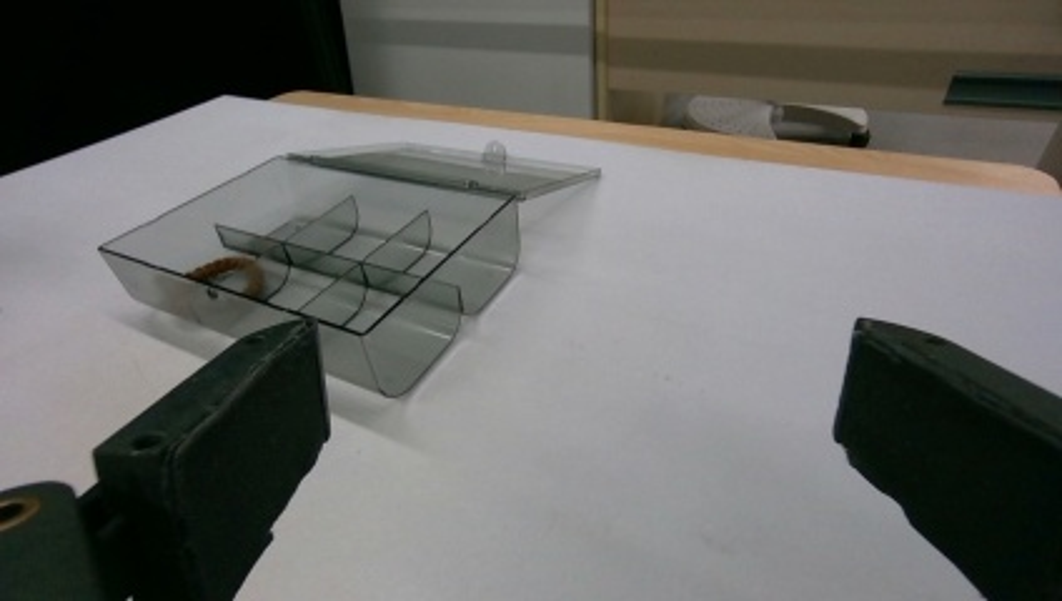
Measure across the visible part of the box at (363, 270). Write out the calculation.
Actual size ≈ 20.9 cm
Edge pixels: (113, 270), (514, 270)
Size in the image = 514 − 113 = 401 px
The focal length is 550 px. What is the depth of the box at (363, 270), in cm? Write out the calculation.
Distance from the camera = focal length × actual size / size in the image = 550 × 20.9 / 401 = 28.7 cm
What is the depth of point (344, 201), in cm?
33.9
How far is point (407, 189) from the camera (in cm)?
31.9
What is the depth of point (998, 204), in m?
0.32
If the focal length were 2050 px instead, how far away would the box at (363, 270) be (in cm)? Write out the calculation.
Distance from the camera = focal length × actual size / size in the image = 2050 × 20.9 / 401 = 106.8 cm
